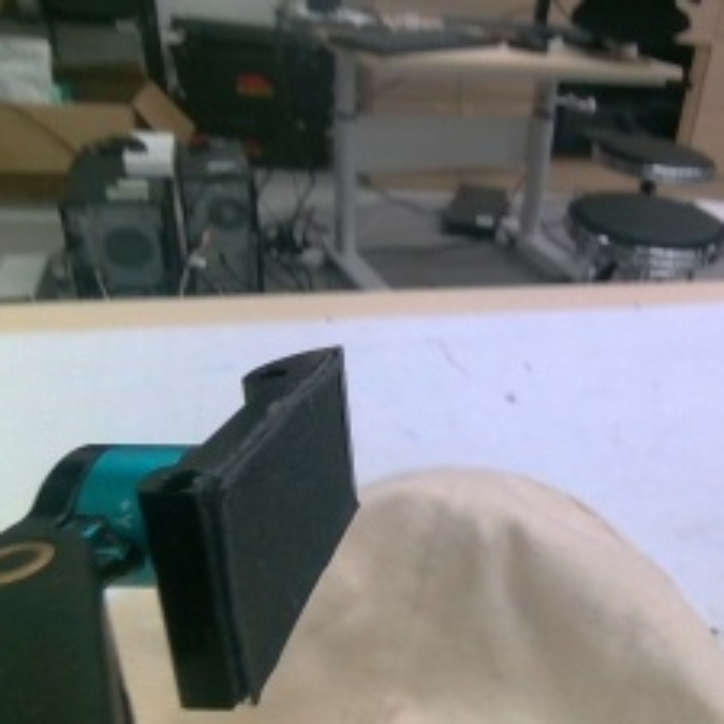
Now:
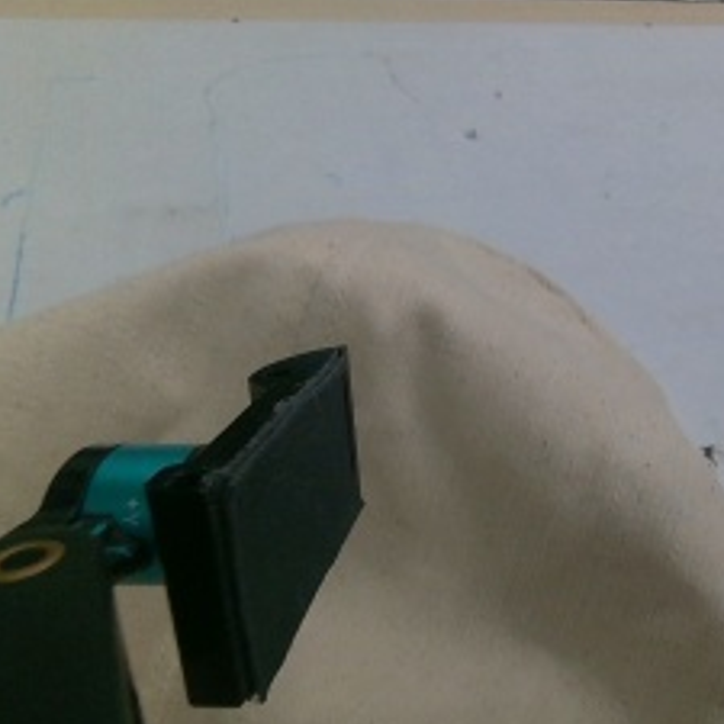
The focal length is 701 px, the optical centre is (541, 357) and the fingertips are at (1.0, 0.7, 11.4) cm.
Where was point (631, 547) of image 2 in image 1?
[660, 678]
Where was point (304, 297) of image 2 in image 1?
[435, 518]
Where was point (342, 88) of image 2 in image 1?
[412, 367]
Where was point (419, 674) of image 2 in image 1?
out of view
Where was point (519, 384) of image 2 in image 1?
[577, 571]
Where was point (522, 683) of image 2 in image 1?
out of view
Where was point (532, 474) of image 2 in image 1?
[589, 632]
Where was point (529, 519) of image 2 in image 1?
[589, 667]
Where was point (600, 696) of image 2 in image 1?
out of view
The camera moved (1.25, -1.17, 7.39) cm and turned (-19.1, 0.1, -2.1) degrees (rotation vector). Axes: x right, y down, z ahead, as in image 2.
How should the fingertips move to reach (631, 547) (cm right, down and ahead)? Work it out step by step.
Match in image 1: (660, 678)
Lens distortion: small
With the camera's turn undone = (660, 678) rotated by (19.1, -0.1, 2.1) degrees = (642, 428)
Disparity in y = 428 − 547 = -119 px
Pixels from centre = 428 − 357 = 71 px
Depth = (focal length × move down − pixels from centre × move ahead) ÷ disparity = (701 × (-1.17) − 71 × 7.39) ÷ (-119) = (-820.17 − 524.69) ÷ (-119) = -1344.86 ÷ (-119) = 11.3 cm
Right of the camera = (x − centre x) × depth ÷ focal length = (631 − 541) × 11.3 ÷ 701 = 1.5 cm
Down from the camera = (y − centre y) × depth ÷ focal length = (547 − 357) × 11.3 ÷ 701 = 3.1 cm
Offset = (right, down, depth) − fingertips = (1.5, 3.1, 11.3) − (1.0, 0.7, 11.4) = (0.5, 2.4, -0.1) cm
Is that point where the fingertips would close? no
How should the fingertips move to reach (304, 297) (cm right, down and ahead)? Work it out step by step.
Match in image 1: (435, 518)
Lens distortion: small
With the camera's turn undone = (435, 518) rotated by (19.1, -0.1, 2.1) degrees = (434, 277)
Disparity in x = 434 − 304 = 130 px
Pixels from centre = 434 − 541 = -107 px
Depth = (focal length × move right − pixels from centre × move ahead) ÷ disparity = (701 × 1.25 − (-107) × 7.39) ÷ 130 = (876.25 − (-790.73)) ÷ 130 = 1666.98 ÷ 130 = 12.8 cm
Right of the camera = (x − centre x) × depth ÷ focal length = (304 − 541) × 12.8 ÷ 701 = -4.3 cm
Down from the camera = (y − centre y) × depth ÷ focal length = (297 − 357) × 12.8 ÷ 701 = -1.1 cm
Offset = (right, down, depth) − fingertips = (-4.3, -1.1, 12.8) − (1.0, 0.7, 11.4) = (-5.3, -1.8, 1.4) cm
Is that point where the fingertips would close? no
